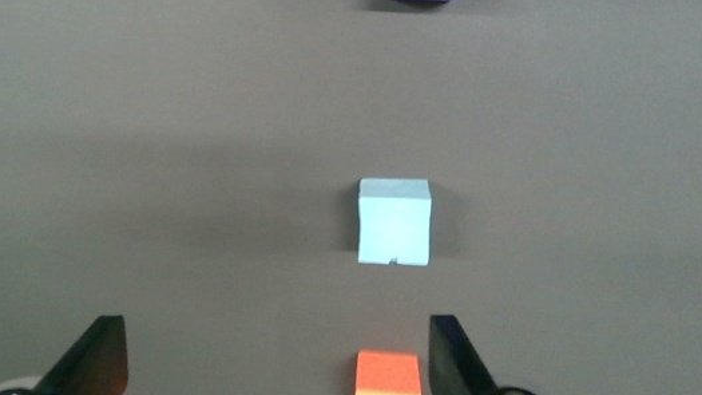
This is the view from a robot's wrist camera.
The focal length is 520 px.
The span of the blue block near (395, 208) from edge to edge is 5.9 cm.
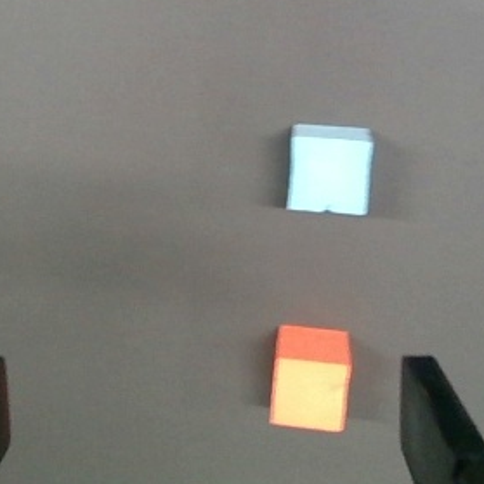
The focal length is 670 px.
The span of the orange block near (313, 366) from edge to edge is 6.1 cm.
